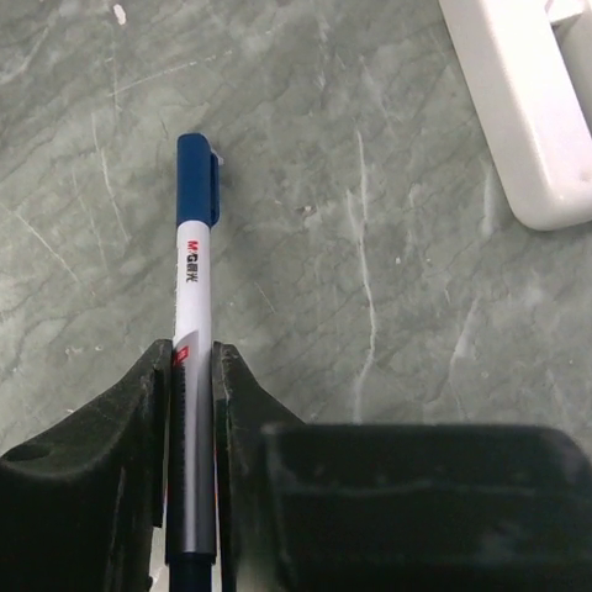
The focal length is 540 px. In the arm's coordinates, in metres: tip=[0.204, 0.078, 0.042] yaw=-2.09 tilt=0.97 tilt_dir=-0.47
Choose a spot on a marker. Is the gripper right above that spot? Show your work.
Marker: at (190, 471)
Where the gripper would land: (196, 361)
Gap right in the image ≈ 0.003 m
Gap up in the image ≈ -0.021 m
Image right, in the arm's axes = (cos(yaw), sin(yaw)) = (cos(-2.09), sin(-2.09)) = (-0.496, -0.868)
Image up, in the arm's axes = (-sin(yaw), cos(yaw)) = (0.868, -0.496)
Move = gap right × image right + gap up × image up = 0.003 × (-0.496, -0.868) + (-0.021) × (0.868, -0.496) = (-0.020, 0.008) m
Target = tip + move = (0.204, 0.078) + (-0.020, 0.008) = (0.184, 0.086) m
Distance to move = √((-0.020)² + 0.008²) = 0.022 m
Lined up (within 0.02 m)? 0.022 ≥ 0.02, so no
